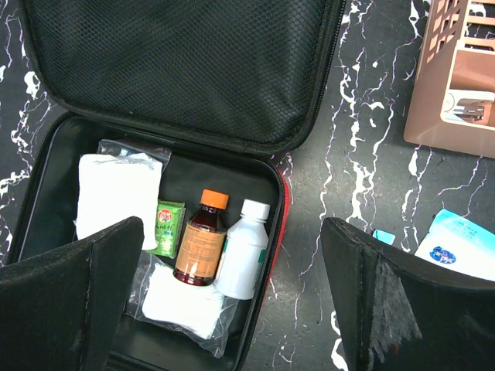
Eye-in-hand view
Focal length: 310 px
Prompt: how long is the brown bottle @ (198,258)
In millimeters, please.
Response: It comes to about 98 mm.

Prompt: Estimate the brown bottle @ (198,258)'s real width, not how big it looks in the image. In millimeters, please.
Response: It measures about 41 mm.

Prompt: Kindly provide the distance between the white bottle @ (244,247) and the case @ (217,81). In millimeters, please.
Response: They're about 161 mm apart.

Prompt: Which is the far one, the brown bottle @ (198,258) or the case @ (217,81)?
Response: The brown bottle, it's more distant.

